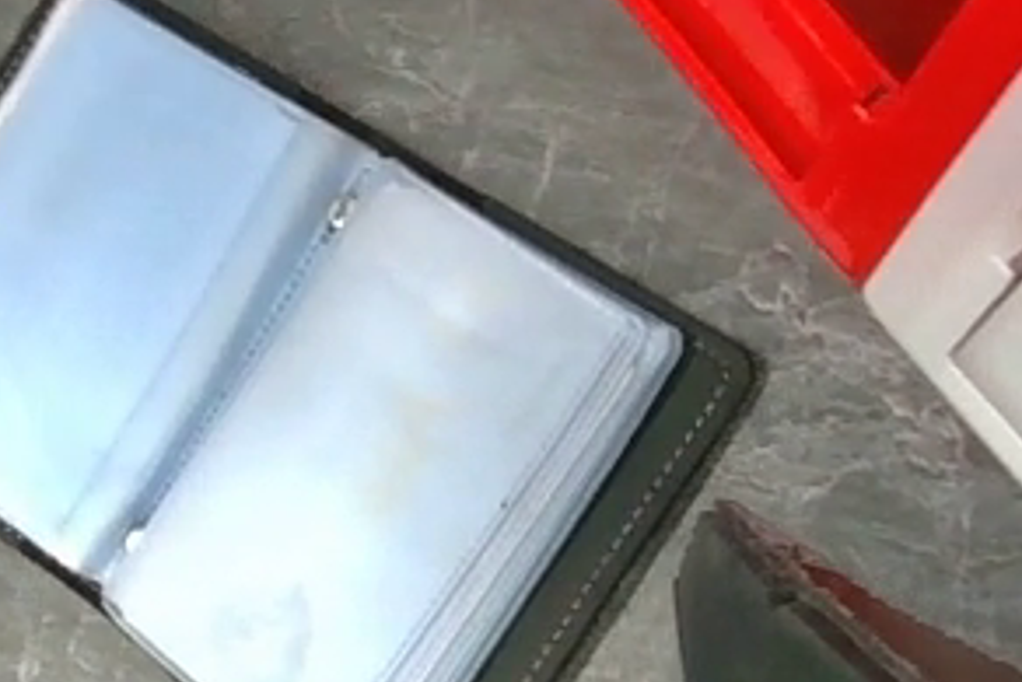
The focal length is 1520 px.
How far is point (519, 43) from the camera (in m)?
0.273
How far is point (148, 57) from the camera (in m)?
0.290
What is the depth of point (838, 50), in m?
0.202
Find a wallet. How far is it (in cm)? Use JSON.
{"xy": [295, 400], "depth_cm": 26.7}
